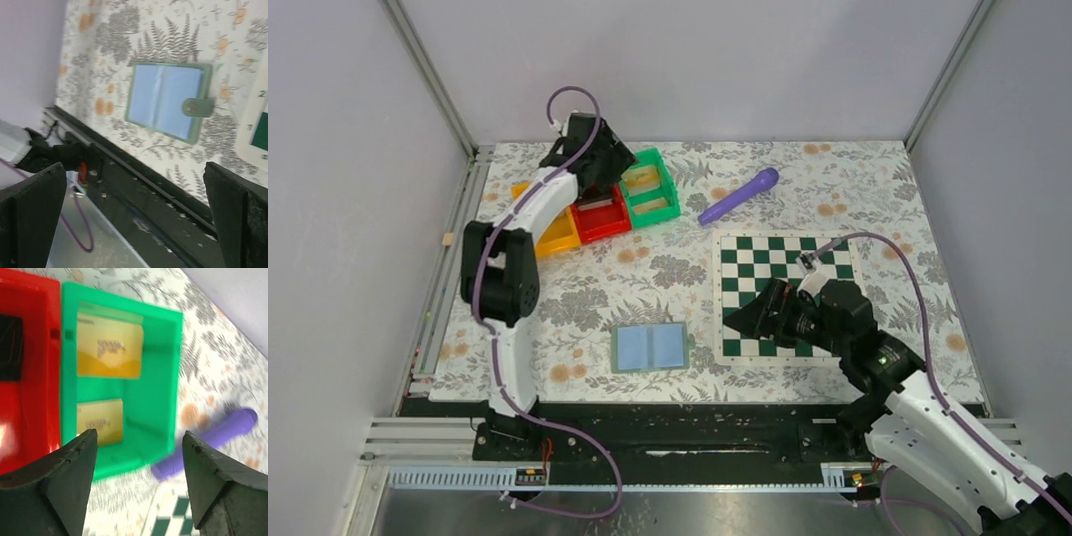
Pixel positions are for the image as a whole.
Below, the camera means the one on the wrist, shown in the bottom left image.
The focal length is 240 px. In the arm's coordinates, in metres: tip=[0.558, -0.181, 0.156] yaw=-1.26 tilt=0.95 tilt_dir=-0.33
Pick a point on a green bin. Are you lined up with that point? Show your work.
Green bin: at (158, 402)
Spot straight below the gripper: (60, 407)
Gap right in the image ~ 0.082 m
Gap up in the image ~ 0.004 m
Image right, in the arm's axes = (cos(yaw), sin(yaw)) = (cos(-1.26), sin(-1.26)) = (0.306, -0.952)
Image up, in the arm's axes = (-sin(yaw), cos(yaw)) = (0.952, 0.306)
Move = gap right * image right + gap up * image up = 0.082 * (0.306, -0.952) + 0.004 * (0.952, 0.306) = (0.029, -0.077) m
New position = tip + move = (0.558, -0.181) + (0.029, -0.077) = (0.587, -0.258) m
Length of the move = sqrt(0.029**2 + (-0.077)**2) = 0.082 m
Lined up (within 0.02 m)? 0.082 >= 0.02, so no
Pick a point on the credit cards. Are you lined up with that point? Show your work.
Credit cards: at (109, 346)
Spot straight below the gripper: (60, 407)
Gap right in the image ~ 0.039 m
Gap up in the image ~ 0.061 m
Image right, in the arm's axes = (cos(yaw), sin(yaw)) = (cos(-1.26), sin(-1.26)) = (0.306, -0.952)
Image up, in the arm's axes = (-sin(yaw), cos(yaw)) = (0.952, 0.306)
Move = gap right * image right + gap up * image up = 0.039 * (0.306, -0.952) + 0.061 * (0.952, 0.306) = (0.070, -0.018) m
New position = tip + move = (0.558, -0.181) + (0.070, -0.018) = (0.628, -0.199) m
Length of the move = sqrt(0.070**2 + (-0.018)**2) = 0.072 m
Lined up (within 0.02 m)? 0.072 >= 0.02, so no
